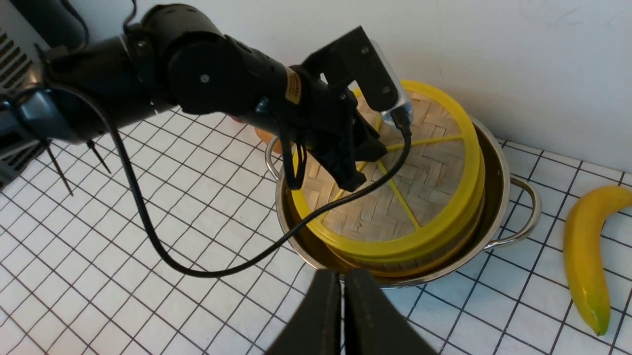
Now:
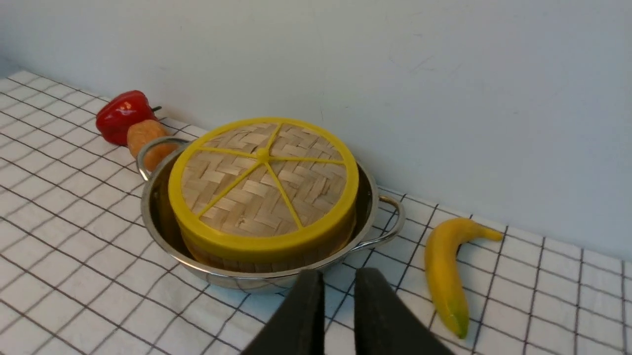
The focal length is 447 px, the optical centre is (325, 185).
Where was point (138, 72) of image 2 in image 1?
[248, 46]
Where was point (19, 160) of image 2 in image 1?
[168, 151]
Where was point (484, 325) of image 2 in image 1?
[627, 315]
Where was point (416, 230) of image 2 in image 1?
[555, 199]
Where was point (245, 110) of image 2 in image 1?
hidden
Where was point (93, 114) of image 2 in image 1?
hidden
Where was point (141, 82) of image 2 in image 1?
hidden
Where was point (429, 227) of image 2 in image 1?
[570, 194]
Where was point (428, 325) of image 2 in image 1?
[564, 315]
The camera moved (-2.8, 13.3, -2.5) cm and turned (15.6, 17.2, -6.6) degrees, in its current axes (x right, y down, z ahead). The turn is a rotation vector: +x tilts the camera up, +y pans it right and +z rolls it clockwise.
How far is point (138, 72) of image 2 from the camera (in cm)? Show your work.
Same point in image 1: (248, 46)
Lens distortion: small
Without the rotation = (248, 46) rotated by (-15.6, -17.2, 6.6) degrees = (116, 149)
Parallax in y = 149 - 72 = 77 px
Pixels from centre = 149 - 185 = -36 px
Depth = (focal length * move down - pixels from centre * move ahead) / parallax = (447 * 13.3 - (-36) * (-2.5)) / 77 = (5945.1 - 90) / 77 = 5855.1 / 77 = 76.0 cm
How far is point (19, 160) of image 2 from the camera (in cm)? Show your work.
Same point in image 1: (168, 151)
Lens distortion: small
Without the rotation = (168, 151) rotated by (-15.6, -17.2, 6.6) degrees = (-11, 249)
Parallax in y = 249 - 160 = 89 px
Pixels from centre = 249 - 185 = 64 px
Depth = (focal length * move down - pixels from centre * move ahead) / parallax = (447 * 13.3 - 64 * (-2.5)) / 89 = (5945.1 - (-160)) / 89 = 6105.1 / 89 = 68.6 cm
